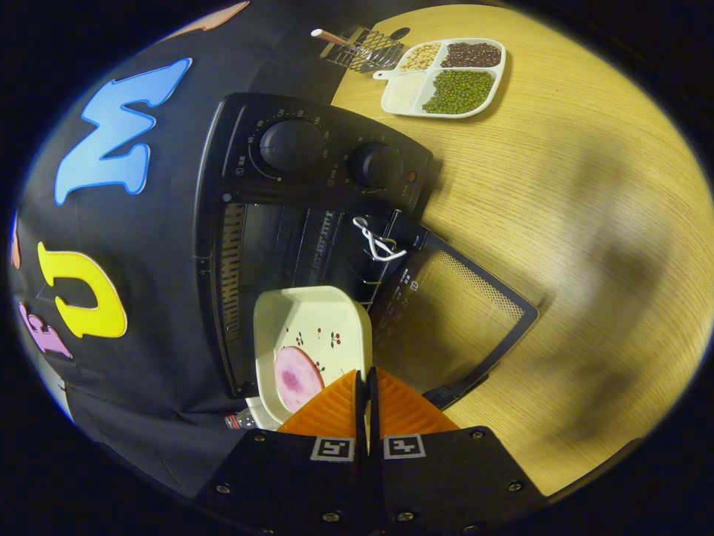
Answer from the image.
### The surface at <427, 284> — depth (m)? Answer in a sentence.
The range from the camera to the surface at <427, 284> is 0.171m.

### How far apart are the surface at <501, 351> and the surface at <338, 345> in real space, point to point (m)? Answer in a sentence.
A string stretched from the surface at <501, 351> to the surface at <338, 345> would measure 0.106m.

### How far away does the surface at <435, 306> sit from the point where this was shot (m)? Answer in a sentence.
The estimated depth of the surface at <435, 306> from the camera is 0.166m.

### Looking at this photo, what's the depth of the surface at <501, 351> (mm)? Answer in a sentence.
Seen from the camera, the surface at <501, 351> lies at a depth of 112mm.

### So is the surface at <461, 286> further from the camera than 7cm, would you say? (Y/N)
Y

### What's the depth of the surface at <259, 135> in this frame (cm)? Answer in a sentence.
Along the camera's viewing axis, the surface at <259, 135> is 10.4cm out.

